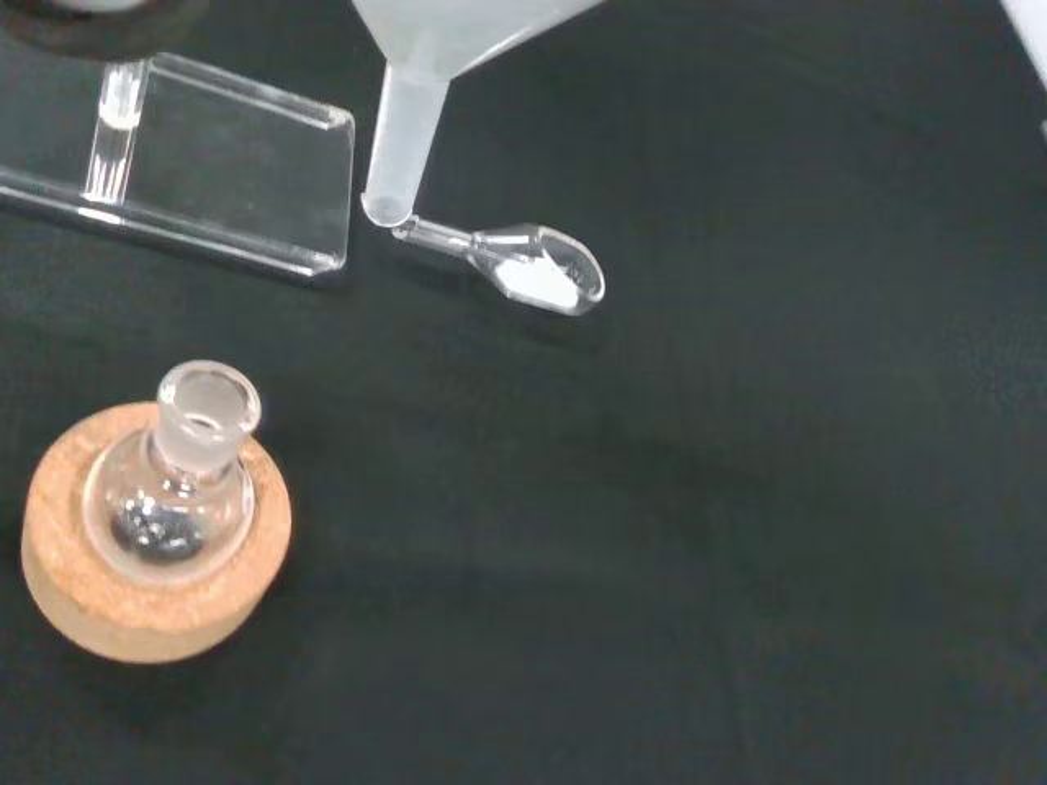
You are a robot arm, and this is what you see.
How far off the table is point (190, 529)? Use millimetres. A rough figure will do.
41 millimetres.
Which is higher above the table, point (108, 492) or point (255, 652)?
Point (108, 492).
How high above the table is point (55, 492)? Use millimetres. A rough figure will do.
32 millimetres.
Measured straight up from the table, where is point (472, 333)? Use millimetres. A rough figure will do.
0 millimetres.
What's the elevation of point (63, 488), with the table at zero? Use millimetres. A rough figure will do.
32 millimetres.
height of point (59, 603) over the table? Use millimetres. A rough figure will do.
22 millimetres.
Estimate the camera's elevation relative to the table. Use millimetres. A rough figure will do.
329 millimetres.
